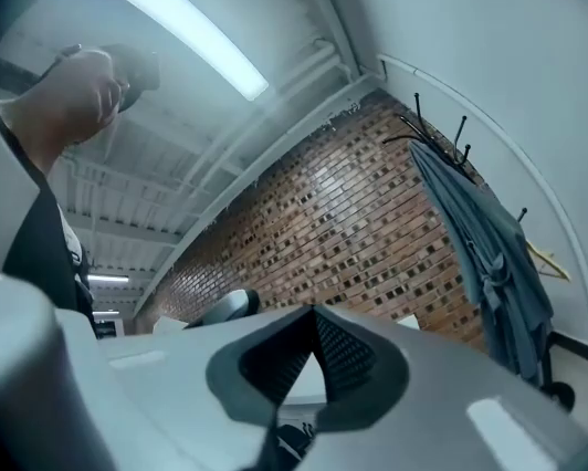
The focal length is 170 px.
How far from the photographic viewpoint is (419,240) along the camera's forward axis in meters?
0.847

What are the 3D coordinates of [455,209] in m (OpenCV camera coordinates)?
(0.498, -0.074, 0.377)

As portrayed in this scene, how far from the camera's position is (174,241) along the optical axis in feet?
8.620

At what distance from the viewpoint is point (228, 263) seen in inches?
69.55

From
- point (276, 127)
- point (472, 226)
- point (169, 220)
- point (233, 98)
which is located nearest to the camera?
point (472, 226)

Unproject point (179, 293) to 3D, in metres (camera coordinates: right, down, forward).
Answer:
(-1.822, 0.927, 2.400)

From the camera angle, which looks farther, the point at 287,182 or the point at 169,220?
the point at 169,220

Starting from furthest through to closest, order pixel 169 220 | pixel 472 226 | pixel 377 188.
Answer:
pixel 169 220
pixel 377 188
pixel 472 226

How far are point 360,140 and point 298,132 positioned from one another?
25.36 inches

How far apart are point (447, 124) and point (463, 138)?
149 mm

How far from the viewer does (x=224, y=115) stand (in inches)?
54.78

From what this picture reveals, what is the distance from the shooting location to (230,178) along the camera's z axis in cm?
199.8

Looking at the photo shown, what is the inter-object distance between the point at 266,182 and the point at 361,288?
126.8 cm

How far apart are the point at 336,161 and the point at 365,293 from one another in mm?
1000

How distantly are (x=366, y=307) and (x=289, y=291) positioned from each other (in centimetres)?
59.7

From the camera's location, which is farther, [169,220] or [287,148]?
[169,220]

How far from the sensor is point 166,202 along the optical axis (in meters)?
1.967

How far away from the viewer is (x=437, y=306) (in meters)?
0.737

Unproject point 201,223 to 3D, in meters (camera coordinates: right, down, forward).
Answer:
(-1.256, -0.144, 2.173)

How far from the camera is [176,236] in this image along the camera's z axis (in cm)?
269.5

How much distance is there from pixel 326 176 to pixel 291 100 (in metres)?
0.995

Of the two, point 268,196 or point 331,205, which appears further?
point 268,196

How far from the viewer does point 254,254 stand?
156.1cm
